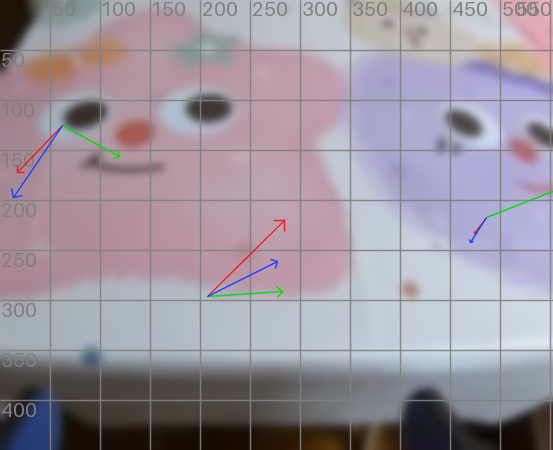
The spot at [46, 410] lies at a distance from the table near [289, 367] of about 220mm.
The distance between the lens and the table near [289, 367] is 302mm.
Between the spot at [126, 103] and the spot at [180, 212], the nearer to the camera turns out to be the spot at [180, 212].
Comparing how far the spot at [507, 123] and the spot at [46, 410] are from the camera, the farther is the spot at [507, 123].
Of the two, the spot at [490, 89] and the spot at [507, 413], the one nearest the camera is the spot at [507, 413].
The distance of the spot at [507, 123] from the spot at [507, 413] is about 304mm.
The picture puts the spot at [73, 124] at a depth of 422mm.
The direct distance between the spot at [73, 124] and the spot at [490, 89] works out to 464mm.
